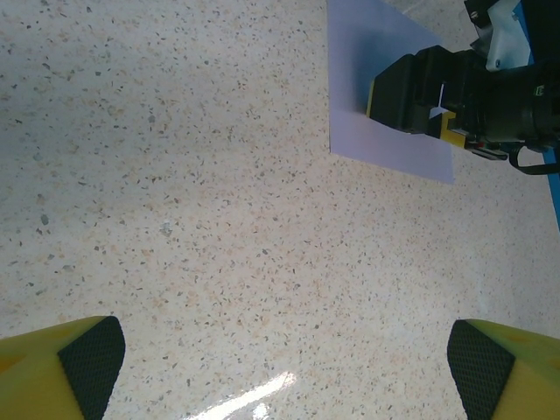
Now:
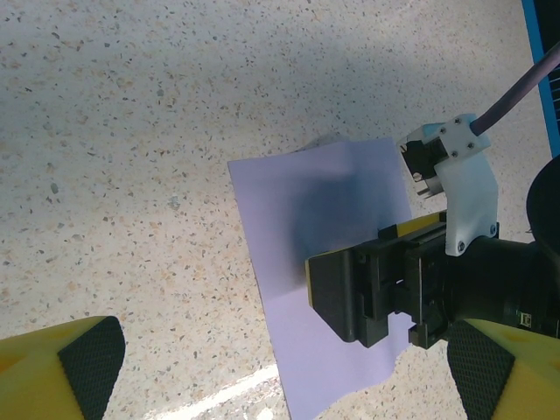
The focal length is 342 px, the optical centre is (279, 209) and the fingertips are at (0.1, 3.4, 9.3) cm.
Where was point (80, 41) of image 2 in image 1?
[70, 71]
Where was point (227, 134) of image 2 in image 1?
[219, 158]
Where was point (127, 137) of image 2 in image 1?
[118, 165]
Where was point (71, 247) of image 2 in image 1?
[61, 278]
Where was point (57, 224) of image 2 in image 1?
[47, 255]
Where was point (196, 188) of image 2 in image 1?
[188, 213]
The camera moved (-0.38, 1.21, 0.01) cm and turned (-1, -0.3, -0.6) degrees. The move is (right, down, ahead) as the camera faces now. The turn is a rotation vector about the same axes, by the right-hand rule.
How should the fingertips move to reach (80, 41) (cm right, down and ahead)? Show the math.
Same point in image 1: (70, 71)
Lens distortion: small
Corrected for the turn = (70, 71) rotated by (1, 0.3, 0.6) degrees = (72, 62)
Parallax in y = 62 - 41 = 21 px
Pixels from centre = 62 - 209 = -147 px
Depth = (focal length × move down - pixels from centre × move ahead) / parallax = (342 × 1.21 - (-147) × 0.01) / 21 = (413.82 - (-1.47)) / 21 = 415.29 / 21 = 19.8 cm
Right of the camera ≈ -11.8 cm
Down from the camera ≈ -9.9 cm
From the fingertips = (right, down, depth) - fingertips = (-11.8, -9.9, 19.8) - (0.1, 3.4, 9.3) = (-11.9, -13.3, 10.5) cm
Is that point where the fingertips would close? no
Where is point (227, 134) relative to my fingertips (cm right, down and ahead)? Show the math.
Same point in image 1: (219, 158)
Lens distortion: small
Corrected for the turn = (219, 158) rotated by (1, 0.3, 0.6) degrees = (221, 151)
Parallax in y = 151 - 134 = 17 px
Pixels from centre = 151 - 209 = -58 px
Depth = (focal length × move down - pixels from centre × move ahead) / parallax = (342 × 1.21 - (-58) × 0.01) / 17 = (413.82 - (-0.58)) / 17 = 414.4 / 17 = 24.4 cm
Right of the camera = (x - centre x) × depth / focal length = (227 - 279) × 24.4 / 342 = -3.7 cm
Down from the camera = (y - centre y) × depth / focal length = (134 - 209) × 24.4 / 342 = -5.4 cm
From the fingertips = (right, down, depth) - fingertips = (-3.7, -5.4, 24.4) - (0.1, 3.4, 9.3) = (-3.8, -8.8, 15.1) cm
Is that point where the fingertips would close? no
